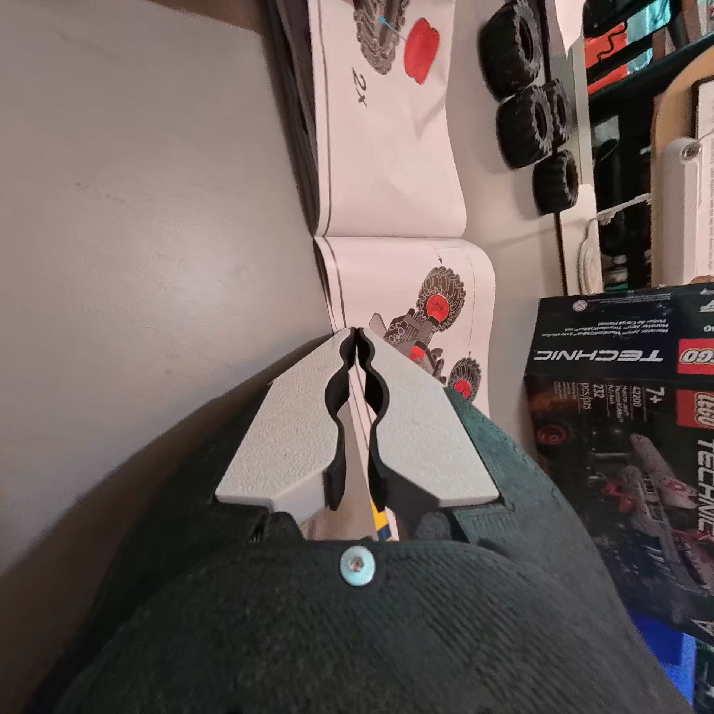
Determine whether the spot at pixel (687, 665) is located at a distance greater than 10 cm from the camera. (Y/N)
Y
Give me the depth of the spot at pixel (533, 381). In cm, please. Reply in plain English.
The z-distance from the camera to the spot at pixel (533, 381) is 29.1 cm.
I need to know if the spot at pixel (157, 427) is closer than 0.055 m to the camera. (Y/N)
N
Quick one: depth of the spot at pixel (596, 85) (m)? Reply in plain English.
The spot at pixel (596, 85) appears at a camera distance of 1.474 m.
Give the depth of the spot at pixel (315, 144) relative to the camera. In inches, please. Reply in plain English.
From the lens, the spot at pixel (315, 144) is about 5.1 in away.
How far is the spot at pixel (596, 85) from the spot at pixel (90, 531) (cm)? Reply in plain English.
The distance of the spot at pixel (596, 85) from the spot at pixel (90, 531) is about 233.1 cm.
